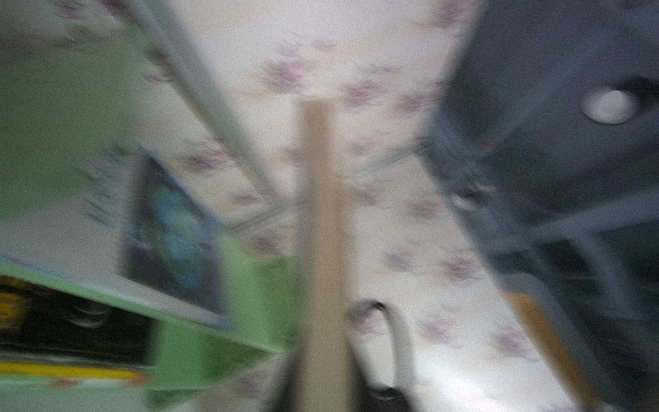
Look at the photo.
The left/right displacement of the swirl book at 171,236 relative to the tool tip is 176 mm left.
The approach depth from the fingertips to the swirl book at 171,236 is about 166 mm.
